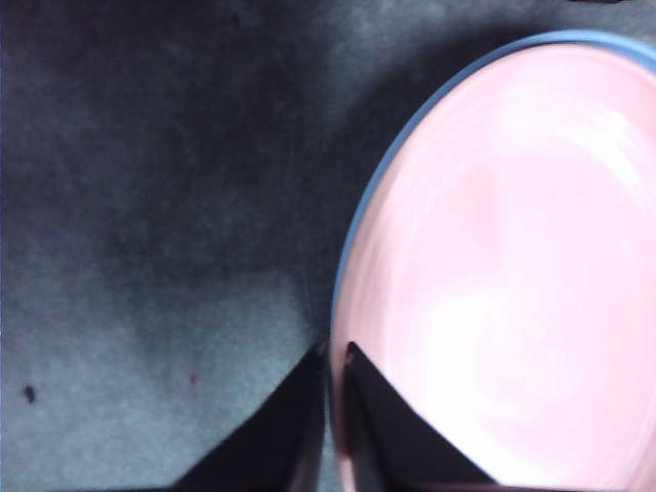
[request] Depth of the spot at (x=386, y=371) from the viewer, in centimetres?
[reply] Roughly 15.3 centimetres
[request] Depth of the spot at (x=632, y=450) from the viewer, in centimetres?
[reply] Roughly 20.2 centimetres
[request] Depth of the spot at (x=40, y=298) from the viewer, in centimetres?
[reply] Roughly 12.8 centimetres
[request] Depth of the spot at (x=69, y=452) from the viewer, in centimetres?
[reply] Roughly 13.2 centimetres
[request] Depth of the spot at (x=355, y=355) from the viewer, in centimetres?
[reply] Roughly 11.2 centimetres
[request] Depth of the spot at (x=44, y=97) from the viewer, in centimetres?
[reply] Roughly 12.5 centimetres
